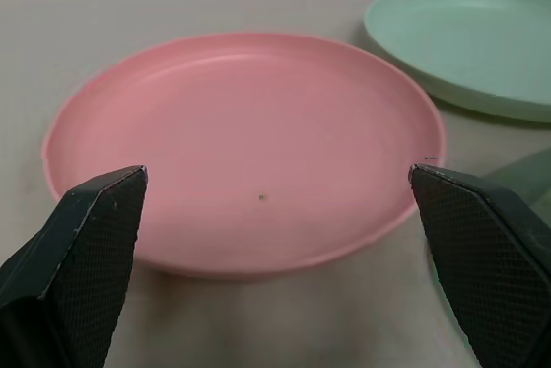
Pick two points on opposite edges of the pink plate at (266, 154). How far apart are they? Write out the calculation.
Physical size: about 18.0 cm
Opposite edges: (42, 154), (445, 154)
Size in pixels = 445 - 42 = 403 px
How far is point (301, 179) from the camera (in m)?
0.187
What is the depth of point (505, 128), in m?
0.212
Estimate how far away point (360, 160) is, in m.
0.193
